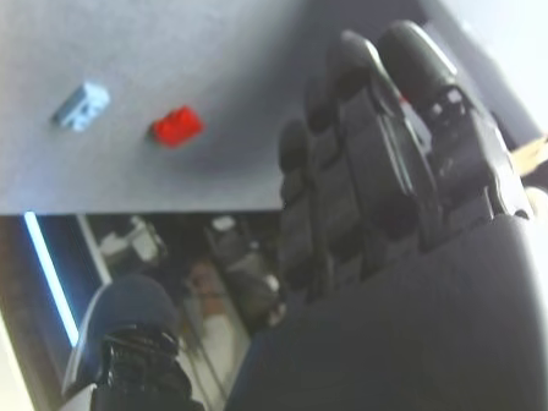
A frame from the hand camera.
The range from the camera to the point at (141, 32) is 25.0cm.
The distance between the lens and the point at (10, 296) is 54.8cm.
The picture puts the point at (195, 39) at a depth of 27.4cm.
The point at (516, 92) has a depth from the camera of 17.1cm.
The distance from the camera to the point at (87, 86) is 26.9cm.
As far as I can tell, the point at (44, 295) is 57.2cm from the camera.
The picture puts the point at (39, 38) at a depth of 22.7cm.
